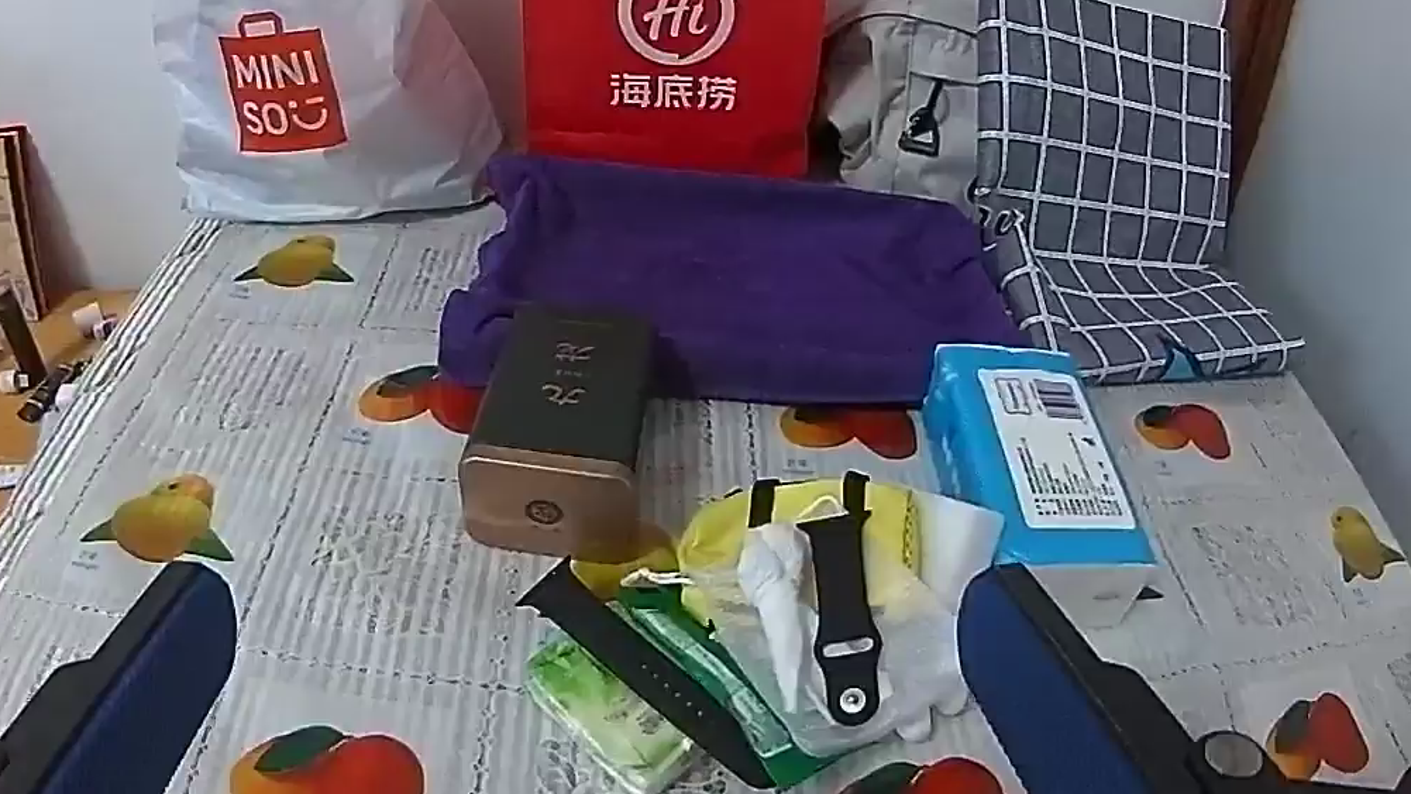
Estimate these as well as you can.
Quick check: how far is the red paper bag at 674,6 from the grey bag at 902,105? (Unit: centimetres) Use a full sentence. As the crow flies, the red paper bag at 674,6 to the grey bag at 902,105 is 20.5 centimetres.
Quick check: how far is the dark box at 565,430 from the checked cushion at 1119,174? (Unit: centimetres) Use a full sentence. As the crow flies, the dark box at 565,430 to the checked cushion at 1119,174 is 50.6 centimetres.
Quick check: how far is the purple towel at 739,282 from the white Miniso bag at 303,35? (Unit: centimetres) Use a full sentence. As the crow flies, the purple towel at 739,282 to the white Miniso bag at 303,35 is 34.1 centimetres.
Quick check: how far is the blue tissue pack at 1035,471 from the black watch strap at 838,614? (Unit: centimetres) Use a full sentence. As the crow flies, the blue tissue pack at 1035,471 to the black watch strap at 838,614 is 13.4 centimetres.
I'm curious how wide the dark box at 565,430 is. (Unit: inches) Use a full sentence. The breadth of the dark box at 565,430 is about 3.1 inches.
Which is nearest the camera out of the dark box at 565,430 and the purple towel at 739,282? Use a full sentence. Of the dark box at 565,430 and the purple towel at 739,282, nearest the camera position is the dark box.
